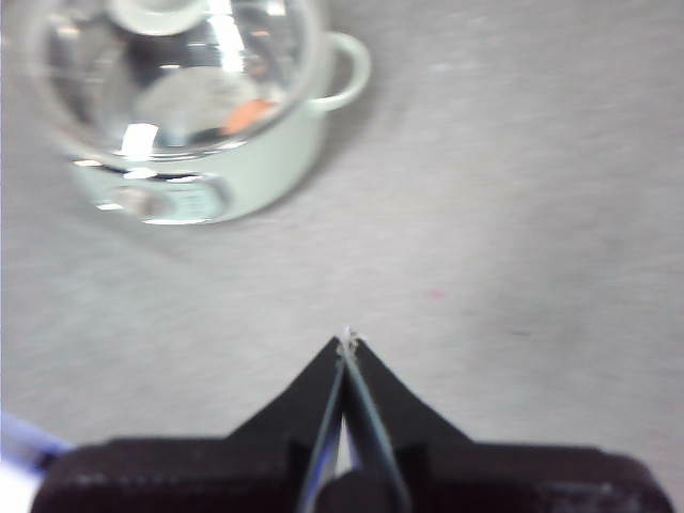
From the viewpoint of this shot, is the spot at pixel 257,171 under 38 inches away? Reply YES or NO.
YES
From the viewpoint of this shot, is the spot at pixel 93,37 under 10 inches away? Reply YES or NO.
NO
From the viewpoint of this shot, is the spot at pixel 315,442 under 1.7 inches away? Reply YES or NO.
NO
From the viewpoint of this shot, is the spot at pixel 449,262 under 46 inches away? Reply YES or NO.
YES
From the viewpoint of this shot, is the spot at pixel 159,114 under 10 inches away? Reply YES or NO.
NO
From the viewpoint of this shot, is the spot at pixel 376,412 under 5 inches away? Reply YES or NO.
YES
